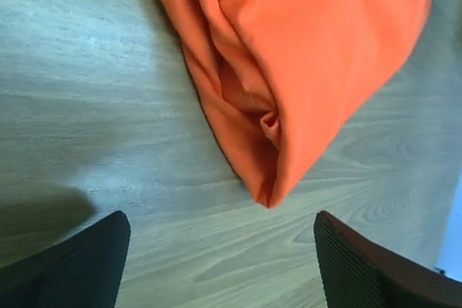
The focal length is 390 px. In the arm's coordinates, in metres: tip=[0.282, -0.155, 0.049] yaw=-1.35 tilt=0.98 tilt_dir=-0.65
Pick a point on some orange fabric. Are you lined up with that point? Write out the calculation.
Orange fabric: at (295, 20)
Spot straight below the gripper: (152, 189)
Gap right in the picture ≈ 0.056 m
Gap up in the picture ≈ 0.071 m
Picture right, in the arm's axes = (cos(yaw), sin(yaw)) = (cos(-1.35), sin(-1.35)) = (0.219, -0.976)
Picture up, in the arm's axes = (-sin(yaw), cos(yaw)) = (0.976, 0.219)
Move = gap right * picture right + gap up * picture up = 0.056 * (0.219, -0.976) + 0.071 * (0.976, 0.219) = (0.082, -0.039) m
Target = tip + move = (0.282, -0.155) + (0.082, -0.039) = (0.364, -0.194) m
Distance to move = sqrt(0.082^2 + (-0.039)^2) = 0.091 m
Lined up (within 0.02 m)? 0.091 >= 0.02, so no
